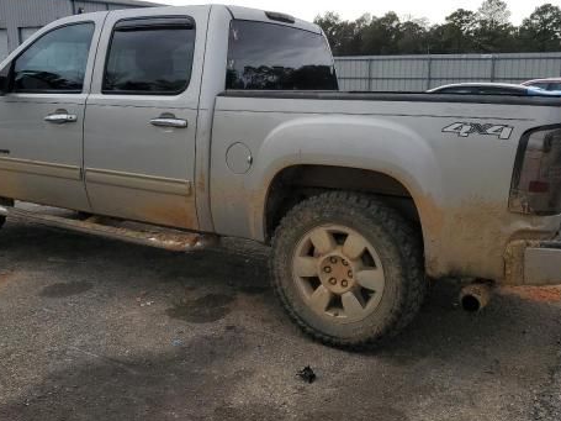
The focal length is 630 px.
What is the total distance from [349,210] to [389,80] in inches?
1089

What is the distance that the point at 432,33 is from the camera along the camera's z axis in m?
56.1

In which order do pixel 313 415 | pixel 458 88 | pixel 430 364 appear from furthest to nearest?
pixel 458 88 → pixel 430 364 → pixel 313 415

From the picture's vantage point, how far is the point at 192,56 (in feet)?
13.5

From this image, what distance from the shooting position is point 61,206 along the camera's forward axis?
4978 mm

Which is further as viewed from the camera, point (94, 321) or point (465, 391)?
point (94, 321)

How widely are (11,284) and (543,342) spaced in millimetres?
3839

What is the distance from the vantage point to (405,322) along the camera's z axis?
3570 mm

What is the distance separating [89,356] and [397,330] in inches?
70.7

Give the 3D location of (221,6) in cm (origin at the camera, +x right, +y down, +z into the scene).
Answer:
(-40, -136, 419)

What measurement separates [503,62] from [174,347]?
1070 inches

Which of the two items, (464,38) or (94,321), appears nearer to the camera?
(94,321)

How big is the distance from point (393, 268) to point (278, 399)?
3.09 feet

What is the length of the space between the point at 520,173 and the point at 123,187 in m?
2.65

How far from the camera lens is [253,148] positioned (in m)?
3.81

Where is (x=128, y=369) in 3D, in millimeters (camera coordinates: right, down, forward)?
(-852, 893, 3514)

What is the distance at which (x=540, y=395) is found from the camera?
3302 millimetres

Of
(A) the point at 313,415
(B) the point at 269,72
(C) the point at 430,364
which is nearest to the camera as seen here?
(A) the point at 313,415

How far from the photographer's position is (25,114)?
4859 millimetres

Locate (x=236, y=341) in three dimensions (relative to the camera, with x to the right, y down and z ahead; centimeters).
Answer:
(-28, 81, 391)

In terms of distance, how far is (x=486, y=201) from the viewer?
3155 millimetres

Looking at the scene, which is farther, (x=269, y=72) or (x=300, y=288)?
(x=269, y=72)

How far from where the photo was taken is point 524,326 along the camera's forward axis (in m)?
4.20
